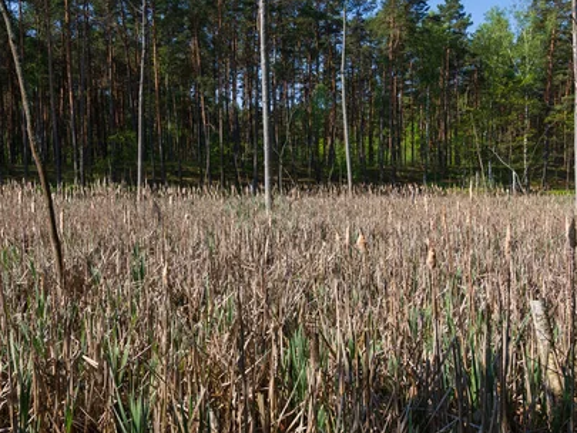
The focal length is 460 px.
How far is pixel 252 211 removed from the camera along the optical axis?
8.08m

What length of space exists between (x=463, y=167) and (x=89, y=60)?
27.2 meters

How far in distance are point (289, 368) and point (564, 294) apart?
5.54 feet

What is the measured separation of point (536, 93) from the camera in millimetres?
37272

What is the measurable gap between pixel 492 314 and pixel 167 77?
93.7 feet

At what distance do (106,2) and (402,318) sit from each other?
26863 mm

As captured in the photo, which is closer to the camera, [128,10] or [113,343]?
[113,343]

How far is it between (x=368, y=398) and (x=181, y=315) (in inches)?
50.4

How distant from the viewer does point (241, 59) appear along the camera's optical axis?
2995cm

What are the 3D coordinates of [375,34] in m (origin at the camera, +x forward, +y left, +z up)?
(31.57, -5.87, 12.38)

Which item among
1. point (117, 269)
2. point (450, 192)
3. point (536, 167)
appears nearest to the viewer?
point (117, 269)

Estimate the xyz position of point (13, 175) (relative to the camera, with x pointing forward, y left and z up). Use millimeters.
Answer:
(23671, 14560, 2149)

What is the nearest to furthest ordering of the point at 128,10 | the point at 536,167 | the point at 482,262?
the point at 482,262 < the point at 128,10 < the point at 536,167

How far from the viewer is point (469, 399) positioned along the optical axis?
146 cm

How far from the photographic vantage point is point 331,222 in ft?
21.2

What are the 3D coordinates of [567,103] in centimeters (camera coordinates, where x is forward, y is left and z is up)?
(3067, -1793, 732)

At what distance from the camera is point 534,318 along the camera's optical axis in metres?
1.48

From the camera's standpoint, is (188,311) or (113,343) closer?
(113,343)

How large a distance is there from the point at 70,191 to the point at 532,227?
10.7m

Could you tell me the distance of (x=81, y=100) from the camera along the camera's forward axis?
2063 cm

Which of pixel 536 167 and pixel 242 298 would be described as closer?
pixel 242 298

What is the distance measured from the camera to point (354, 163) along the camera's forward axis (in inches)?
1447

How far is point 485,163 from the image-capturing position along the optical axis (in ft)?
122
